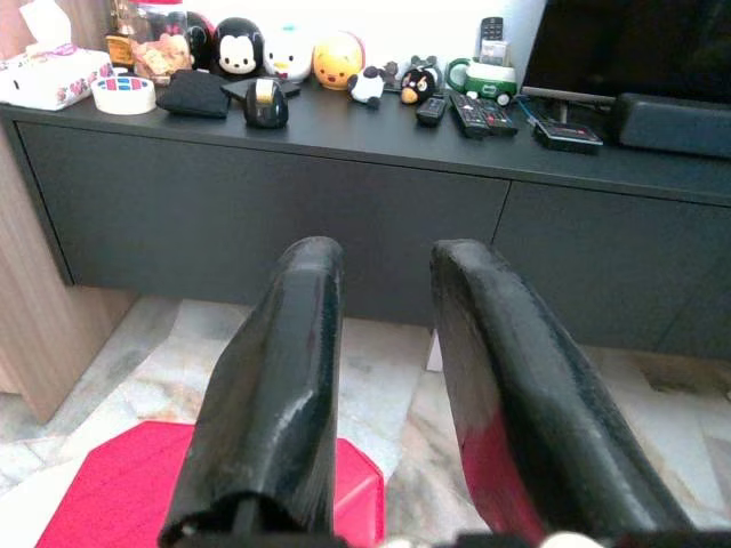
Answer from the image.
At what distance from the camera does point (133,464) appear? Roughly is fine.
40 centimetres
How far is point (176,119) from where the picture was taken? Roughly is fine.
73 centimetres
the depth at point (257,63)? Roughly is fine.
93 centimetres
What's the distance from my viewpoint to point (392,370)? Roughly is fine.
108 centimetres
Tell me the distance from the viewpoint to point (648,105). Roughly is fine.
80 centimetres
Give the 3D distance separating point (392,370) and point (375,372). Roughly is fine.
4 centimetres
